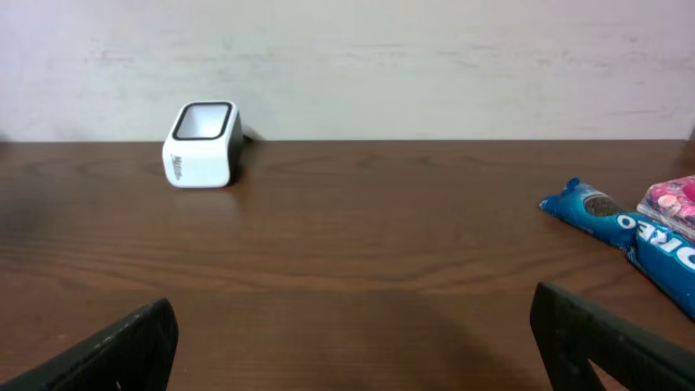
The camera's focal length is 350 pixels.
Which is closer: pixel 51,32, pixel 653,235? Answer in a sentence.
Answer:
In this photo, of pixel 51,32 and pixel 653,235, the one closer to the camera is pixel 653,235.
From the camera, how far is pixel 200,181? Tell me briefly.
Answer:
Pixel 200,181 appears at a camera distance of 0.477 m.
I'd like to know the distance between pixel 389,62 and pixel 235,86. Tell me briefly.
Answer:
Straight-line distance, pixel 389,62 to pixel 235,86: 0.253 m.
How far into the scene is pixel 380,316, counting from the camera? Tell me briefly.
Answer:
Pixel 380,316 lies at roughly 0.295 m from the camera.
Taking 0.23 m as the threshold, is pixel 505,75 beyond it from the camera?
Answer:
Yes.
How much distance separates the camera from pixel 235,86? Answer in a sentence.
Answer:
Relative to the camera, pixel 235,86 sits at a depth of 0.577 m.
Tell me the distance from the viewpoint to pixel 389,62. Answer in a sentence.
Answer:
From the viewpoint of this photo, pixel 389,62 is 0.545 m away.
